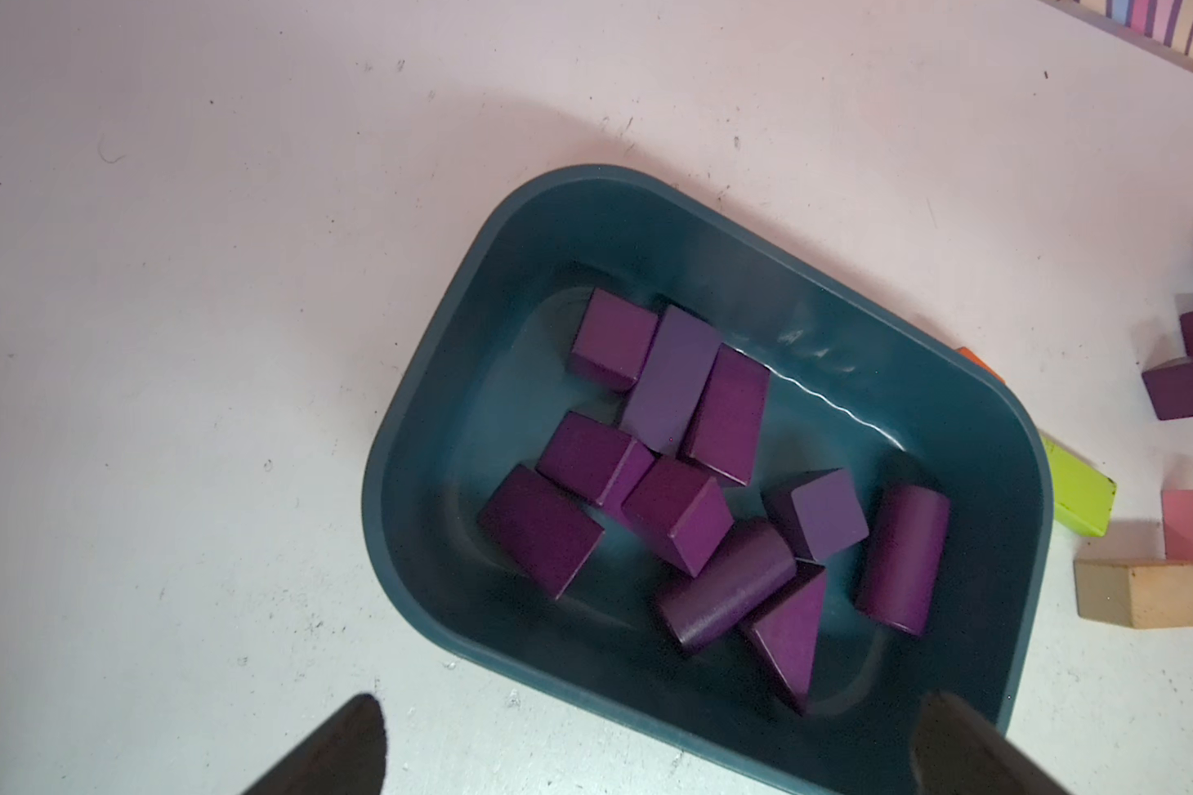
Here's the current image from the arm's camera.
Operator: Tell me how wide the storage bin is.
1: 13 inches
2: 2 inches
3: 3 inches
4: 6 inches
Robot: 4
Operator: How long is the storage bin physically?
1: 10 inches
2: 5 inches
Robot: 1
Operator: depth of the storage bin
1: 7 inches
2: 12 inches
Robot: 1
